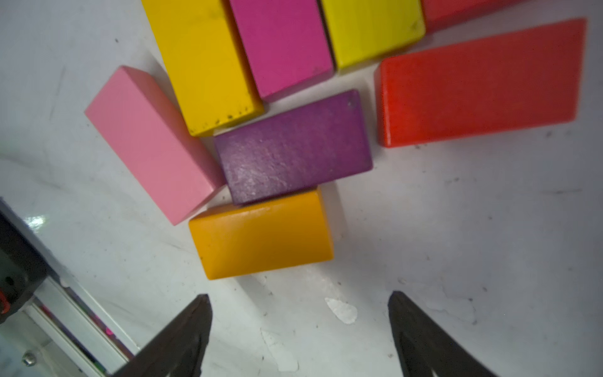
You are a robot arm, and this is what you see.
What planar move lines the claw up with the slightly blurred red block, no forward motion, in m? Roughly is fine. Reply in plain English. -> Jog 0.06 m to the right and 0.09 m up.
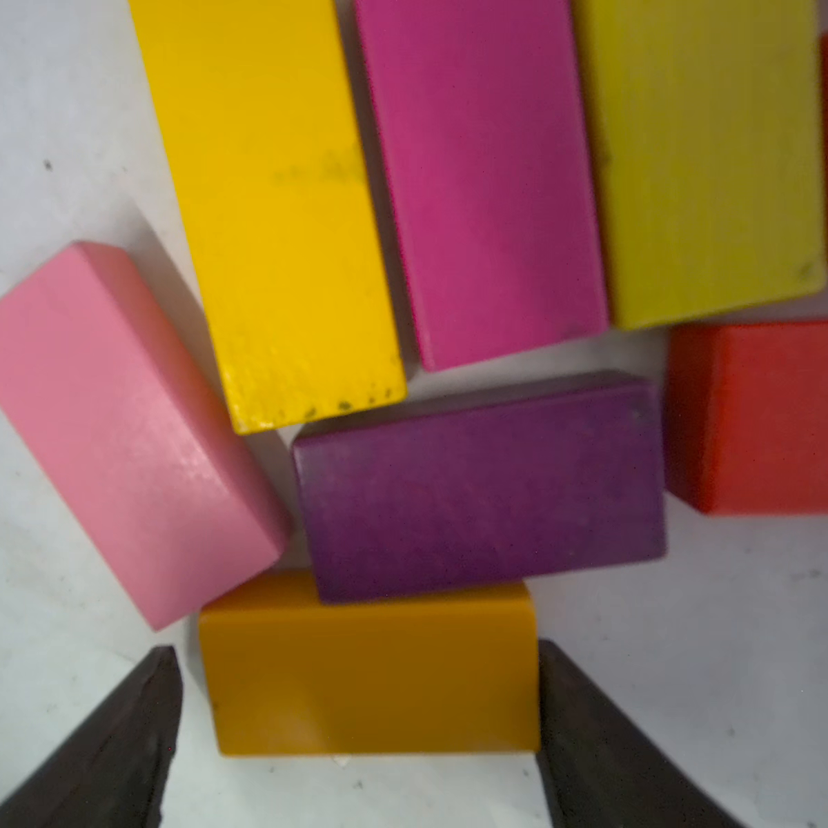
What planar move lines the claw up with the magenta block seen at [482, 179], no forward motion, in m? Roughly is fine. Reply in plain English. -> Jog 0.02 m to the right and 0.09 m up.
